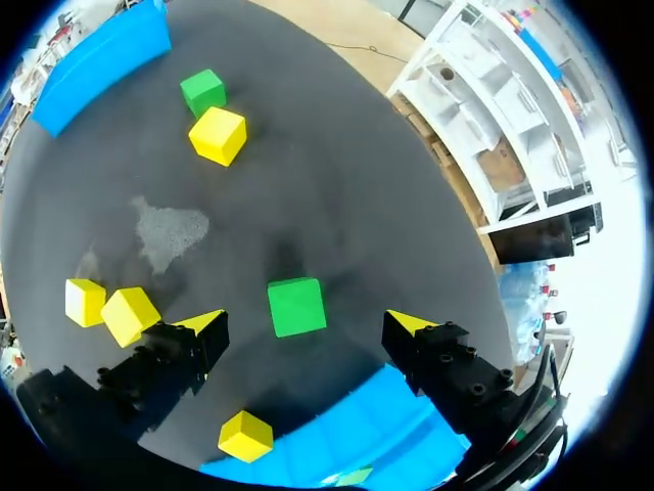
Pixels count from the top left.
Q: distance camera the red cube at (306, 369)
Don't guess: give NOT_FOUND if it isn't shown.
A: NOT_FOUND
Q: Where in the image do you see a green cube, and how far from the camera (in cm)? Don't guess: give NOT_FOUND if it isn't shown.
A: (297, 308), 11.7 cm
